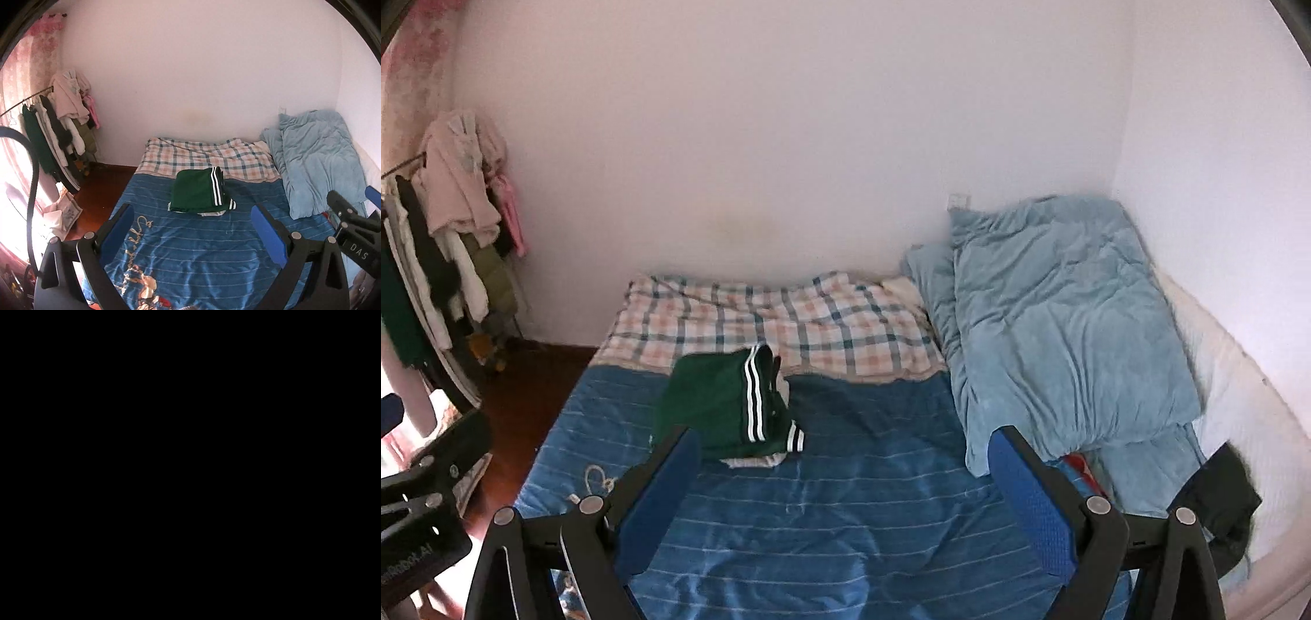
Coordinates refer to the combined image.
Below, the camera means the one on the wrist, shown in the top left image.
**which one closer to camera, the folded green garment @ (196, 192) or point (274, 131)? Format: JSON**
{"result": "folded green garment @ (196, 192)"}

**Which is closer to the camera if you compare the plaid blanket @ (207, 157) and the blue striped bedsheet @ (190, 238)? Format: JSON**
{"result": "blue striped bedsheet"}

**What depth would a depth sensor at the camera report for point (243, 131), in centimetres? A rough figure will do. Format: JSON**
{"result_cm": 126}

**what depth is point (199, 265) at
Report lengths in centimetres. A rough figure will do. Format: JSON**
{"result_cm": 52}

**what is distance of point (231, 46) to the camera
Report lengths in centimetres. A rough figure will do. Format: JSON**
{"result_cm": 86}

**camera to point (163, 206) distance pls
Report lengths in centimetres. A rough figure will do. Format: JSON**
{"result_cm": 79}

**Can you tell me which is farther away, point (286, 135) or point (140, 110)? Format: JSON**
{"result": "point (140, 110)"}

